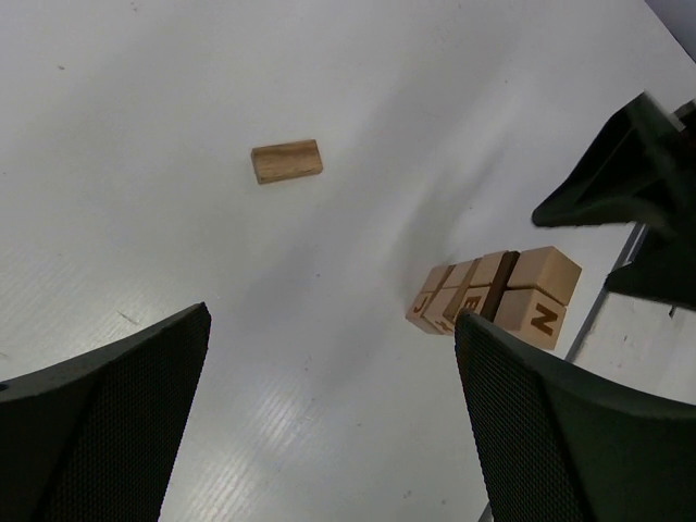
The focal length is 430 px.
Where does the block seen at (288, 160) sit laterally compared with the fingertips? 1.9 in left
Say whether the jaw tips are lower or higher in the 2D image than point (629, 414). higher
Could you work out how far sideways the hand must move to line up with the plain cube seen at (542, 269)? 5.2 in right
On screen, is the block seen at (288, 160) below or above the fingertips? above
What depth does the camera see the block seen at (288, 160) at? 15.0 in
